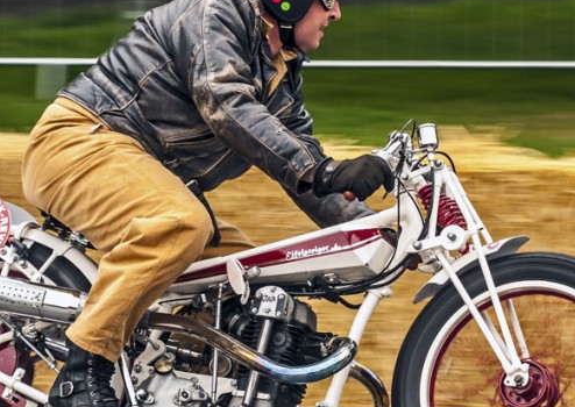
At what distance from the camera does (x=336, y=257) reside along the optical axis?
9.62 m

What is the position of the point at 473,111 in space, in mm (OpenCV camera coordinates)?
(965, -481, 17109)

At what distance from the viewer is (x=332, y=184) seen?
9.15 m

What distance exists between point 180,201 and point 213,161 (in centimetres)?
48

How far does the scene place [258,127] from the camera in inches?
367

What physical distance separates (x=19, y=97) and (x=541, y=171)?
5.56m

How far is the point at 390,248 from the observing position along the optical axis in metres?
9.65

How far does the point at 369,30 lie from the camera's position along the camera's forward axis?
16.7 meters

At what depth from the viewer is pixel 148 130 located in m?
9.79

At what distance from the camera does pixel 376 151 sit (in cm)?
947

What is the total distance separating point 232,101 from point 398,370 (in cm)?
95

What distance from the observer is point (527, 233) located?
12670mm

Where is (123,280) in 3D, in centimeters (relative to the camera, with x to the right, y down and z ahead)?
(-47, 22, 938)

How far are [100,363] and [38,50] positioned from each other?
24.2 feet

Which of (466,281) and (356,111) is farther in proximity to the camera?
(356,111)

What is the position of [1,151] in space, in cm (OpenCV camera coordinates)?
(-115, -21, 1324)

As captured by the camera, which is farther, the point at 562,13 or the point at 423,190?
the point at 562,13

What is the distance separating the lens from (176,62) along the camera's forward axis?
961 cm

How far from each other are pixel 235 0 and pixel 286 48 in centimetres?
41

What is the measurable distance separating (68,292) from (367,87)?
834cm

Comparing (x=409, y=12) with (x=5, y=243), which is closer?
(x=5, y=243)
